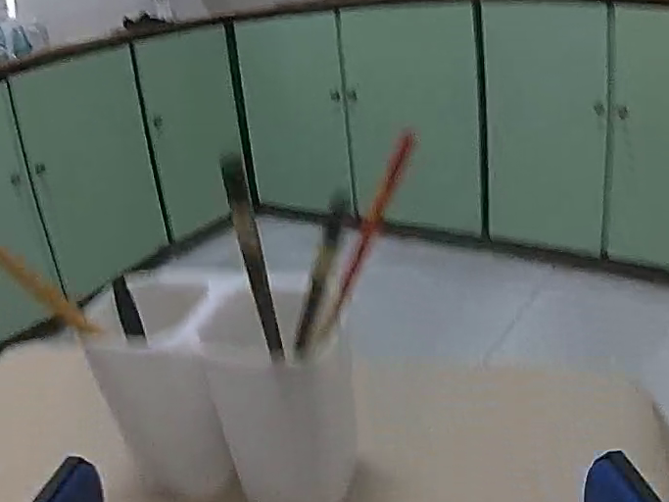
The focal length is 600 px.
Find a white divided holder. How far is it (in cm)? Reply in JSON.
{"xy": [291, 430], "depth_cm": 30.0}
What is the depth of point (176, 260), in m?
2.017
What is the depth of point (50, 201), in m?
1.549
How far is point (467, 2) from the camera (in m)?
1.493
